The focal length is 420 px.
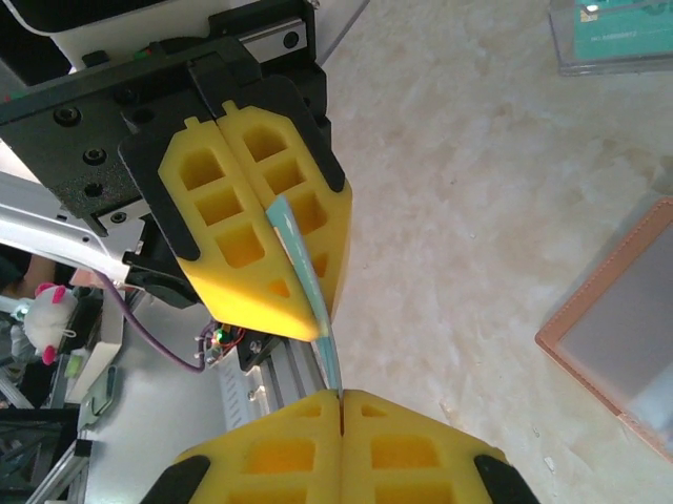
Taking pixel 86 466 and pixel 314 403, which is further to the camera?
pixel 86 466

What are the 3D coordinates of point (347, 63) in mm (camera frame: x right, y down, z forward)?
(15, -265, 565)

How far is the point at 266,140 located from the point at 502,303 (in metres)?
0.208

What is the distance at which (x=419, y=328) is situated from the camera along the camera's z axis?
309mm

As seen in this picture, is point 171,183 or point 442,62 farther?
point 442,62

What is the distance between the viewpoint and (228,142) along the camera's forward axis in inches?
4.41

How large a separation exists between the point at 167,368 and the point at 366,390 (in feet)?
1.306

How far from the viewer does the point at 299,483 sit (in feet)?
0.189

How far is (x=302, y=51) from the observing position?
15.0 centimetres

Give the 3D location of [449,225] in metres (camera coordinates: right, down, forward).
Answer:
(0.089, -0.025, 0.326)

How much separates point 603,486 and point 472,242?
6.47 inches

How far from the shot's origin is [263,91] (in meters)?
0.118

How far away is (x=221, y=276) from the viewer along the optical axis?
10.3 cm

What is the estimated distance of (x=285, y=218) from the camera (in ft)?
0.337

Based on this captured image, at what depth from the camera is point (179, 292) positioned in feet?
1.367

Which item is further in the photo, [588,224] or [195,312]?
[195,312]

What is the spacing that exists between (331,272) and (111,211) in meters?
0.091
